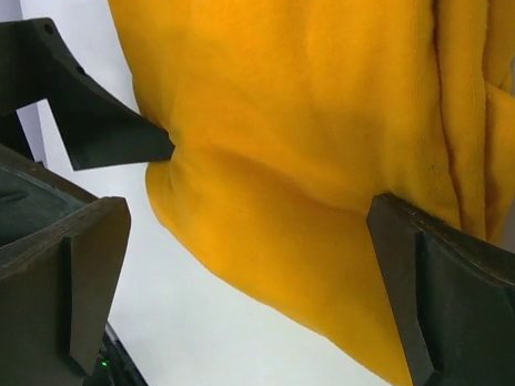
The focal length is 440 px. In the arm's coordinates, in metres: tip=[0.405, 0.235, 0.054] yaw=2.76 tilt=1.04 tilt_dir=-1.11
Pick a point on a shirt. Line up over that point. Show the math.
Shirt: pixel (332, 69)
Where the gripper would land: (312, 186)
Offset right in the image: about 0.014 m
Offset up in the image: about 0.046 m
Image right, in the arm's axes = (cos(yaw), sin(yaw)) = (cos(2.76), sin(2.76)) = (-0.928, 0.372)
Image up, in the arm's axes = (-sin(yaw), cos(yaw)) = (-0.372, -0.928)
Move = offset right * image right + offset up * image up = 0.014 * (-0.928, 0.372) + 0.046 * (-0.372, -0.928) = (-0.030, -0.037) m
Target = tip + move = (0.405, 0.235) + (-0.030, -0.037) = (0.375, 0.198) m
Distance to move = sqrt((-0.030)^2 + (-0.037)^2) = 0.048 m
Lined up to begin with (within 0.02 m)? 0.048 >= 0.02, so no
